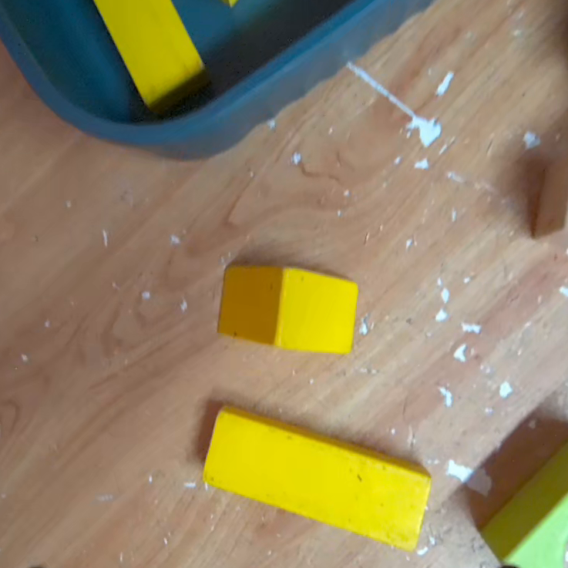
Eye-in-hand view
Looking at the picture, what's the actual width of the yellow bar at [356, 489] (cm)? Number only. 3
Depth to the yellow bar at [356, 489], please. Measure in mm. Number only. 209
